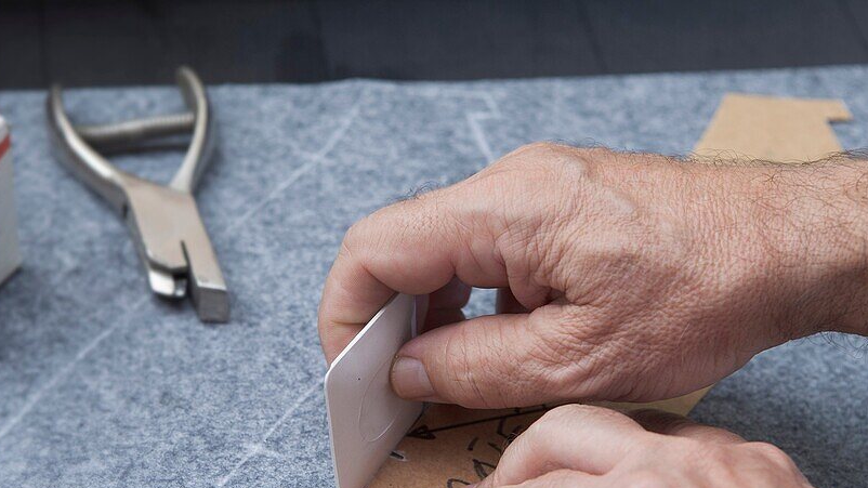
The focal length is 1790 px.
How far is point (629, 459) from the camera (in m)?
0.56
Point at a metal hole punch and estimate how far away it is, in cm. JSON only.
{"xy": [148, 200], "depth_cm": 72.6}
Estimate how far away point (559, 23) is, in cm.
90.6
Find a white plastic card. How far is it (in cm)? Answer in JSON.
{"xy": [370, 399], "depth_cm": 62.2}
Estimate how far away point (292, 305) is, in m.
0.72
